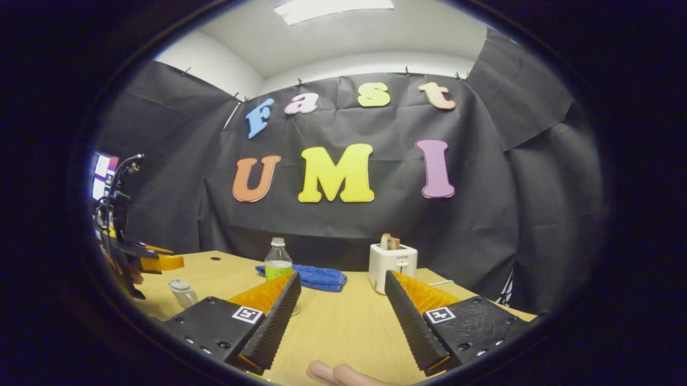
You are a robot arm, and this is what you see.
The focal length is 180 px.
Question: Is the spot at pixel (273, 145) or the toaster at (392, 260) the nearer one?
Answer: It's the toaster at (392, 260).

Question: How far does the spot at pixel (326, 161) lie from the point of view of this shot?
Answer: Depth: 0.824 metres.

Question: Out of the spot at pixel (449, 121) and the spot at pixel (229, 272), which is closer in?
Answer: The spot at pixel (229, 272) is the nearer one.

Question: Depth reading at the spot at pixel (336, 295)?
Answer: Roughly 0.457 metres.

